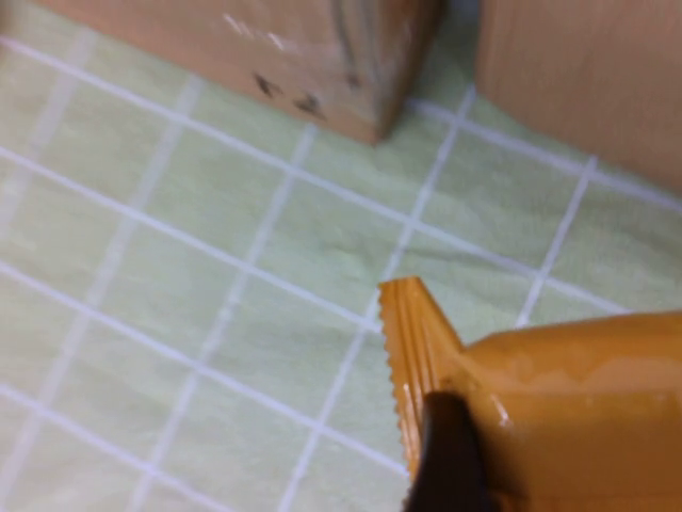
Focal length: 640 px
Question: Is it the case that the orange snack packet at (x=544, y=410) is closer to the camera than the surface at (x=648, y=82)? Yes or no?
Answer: Yes.

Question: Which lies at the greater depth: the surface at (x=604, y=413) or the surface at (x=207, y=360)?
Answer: The surface at (x=207, y=360).

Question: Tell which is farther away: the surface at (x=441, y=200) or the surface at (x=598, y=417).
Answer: The surface at (x=441, y=200).

